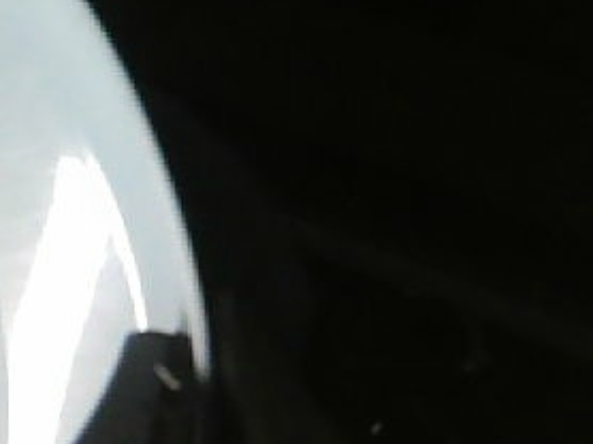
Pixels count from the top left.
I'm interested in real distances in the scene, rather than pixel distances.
Between the point at x=242, y=73 and the point at x=193, y=385, how far is it? Roughly is fine. Spell it out.

four inches

Is the point at x=178, y=427 or is the point at x=242, y=73 the farther one from the camera?

the point at x=242, y=73

The point at x=551, y=238 is it farther from camera than the point at x=193, y=385? Reply YES or NO.

YES

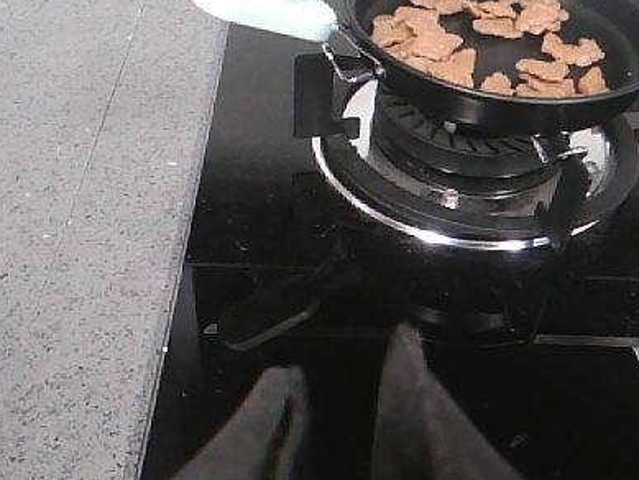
Between the point at x=10, y=97 and the point at x=135, y=429, how far is it? Roughly is fine. Spell it out.

ten inches

Is the point at x=2, y=421 or is the meat at x=490, y=30 the farther one from the camera?

the meat at x=490, y=30

The point at x=285, y=304 is it farther from camera than the point at x=395, y=99? Reply YES or NO.

NO

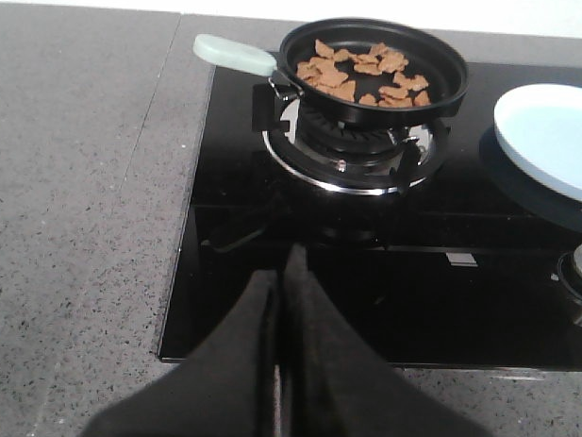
Between the point at x=524, y=318 and the point at x=461, y=184, how far is it? Roughly is fine. Spell it out.

five inches

Is the black frying pan at x=373, y=64 or is the point at x=327, y=236 the farther one from the camera?

the black frying pan at x=373, y=64

The point at x=514, y=288 is it farther from camera than the point at x=461, y=184? Reply YES or NO.

NO

